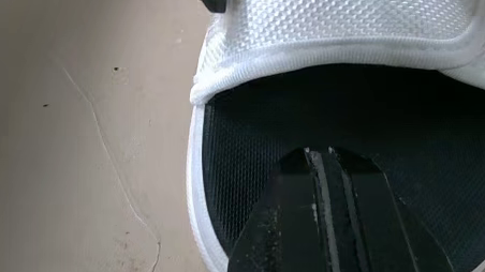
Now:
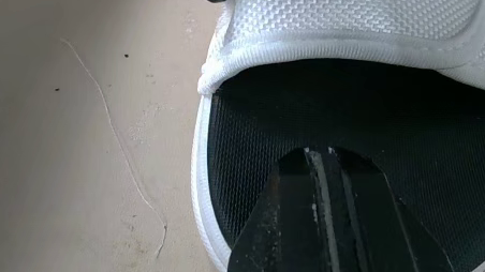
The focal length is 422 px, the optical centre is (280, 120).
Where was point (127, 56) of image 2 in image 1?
[117, 69]
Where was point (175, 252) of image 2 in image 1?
[169, 268]
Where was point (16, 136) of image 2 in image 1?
[6, 155]
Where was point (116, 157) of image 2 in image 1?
[108, 174]
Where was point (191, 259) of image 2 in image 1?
out of view
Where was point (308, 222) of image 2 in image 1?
on the gripper
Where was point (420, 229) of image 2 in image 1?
on the gripper
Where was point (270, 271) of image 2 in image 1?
on the gripper
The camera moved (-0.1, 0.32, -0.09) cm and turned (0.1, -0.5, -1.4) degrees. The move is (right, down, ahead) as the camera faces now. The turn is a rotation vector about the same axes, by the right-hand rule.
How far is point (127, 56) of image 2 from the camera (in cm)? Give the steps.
Match in image 1: (117, 69)
Lens distortion: small
Without the rotation = (117, 69) rotated by (-0.1, 0.5, 1.4) degrees = (123, 66)
Disparity in y = 66 - 56 = 10 px
Pixels from centre = 66 - 120 = -54 px
Depth = (focal length × move down - pixels from centre × move ahead) / disparity = (422 × 0.32 - (-54) × (-0.09)) / 10 = (135.04 - 4.86) / 10 = 130.18 / 10 = 13.0 cm
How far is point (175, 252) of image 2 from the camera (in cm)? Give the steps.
Match in image 1: (169, 268)
Lens distortion: small
Without the rotation = (169, 268) rotated by (-0.1, 0.5, 1.4) degrees = (169, 266)
Disparity in y = 266 - 252 = 14 px
Pixels from centre = 266 - 120 = 146 px
Depth = (focal length × move down - pixels from centre × move ahead) / disparity = (422 × 0.32 - 146 × (-0.09)) / 14 = (135.04 - (-13.14)) / 14 = 148.18 / 14 = 10.6 cm
